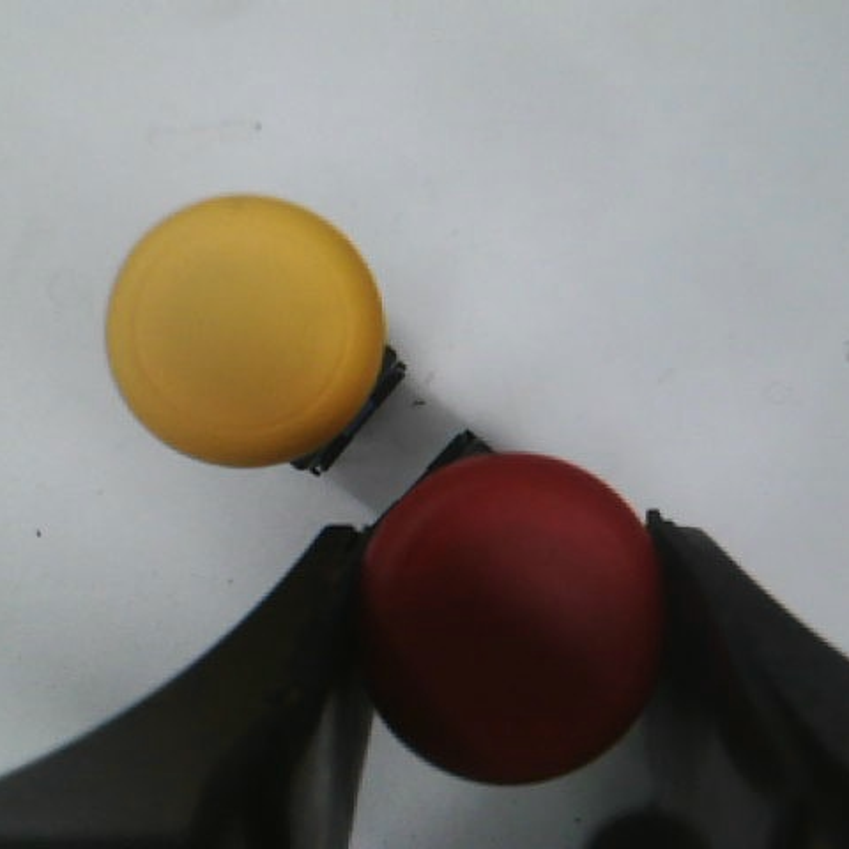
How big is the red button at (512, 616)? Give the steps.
Physical size ≈ 4.0 cm
Edges: (512, 453), (512, 784)
Size in pixels = 784 − 453 = 331 px
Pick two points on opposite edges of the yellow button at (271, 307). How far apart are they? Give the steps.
Physical size ≈ 3.8 cm
Edges: (163, 440), (337, 228)
Size in pixels = √((337 − 163)² + (440 − 228)²) = 274 px
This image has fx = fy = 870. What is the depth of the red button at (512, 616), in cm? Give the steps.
Distance = focal length × physical size / size in pixels = 870 × 4.0 / 331 = 10.5 cm
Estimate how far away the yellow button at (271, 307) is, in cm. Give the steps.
Distance = focal length × physical size / size in pixels = 870 × 3.8 / 274 = 12.1 cm
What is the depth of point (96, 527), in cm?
18.7
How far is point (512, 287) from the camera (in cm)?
20.1
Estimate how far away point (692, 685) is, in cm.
10.1
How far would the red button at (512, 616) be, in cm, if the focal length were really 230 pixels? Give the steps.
Distance = focal length × physical size / size in pixels = 230 × 4.0 / 331 = 2.8 cm
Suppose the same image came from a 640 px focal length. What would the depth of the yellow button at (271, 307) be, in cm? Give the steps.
Distance = focal length × physical size / size in pixels = 640 × 3.8 / 274 = 8.9 cm
